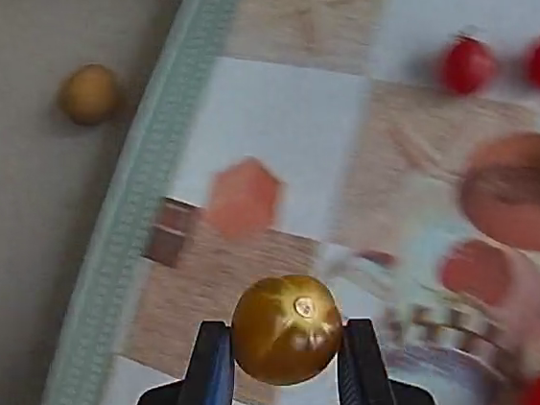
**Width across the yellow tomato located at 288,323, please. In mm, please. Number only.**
22

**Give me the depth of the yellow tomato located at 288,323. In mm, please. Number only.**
113

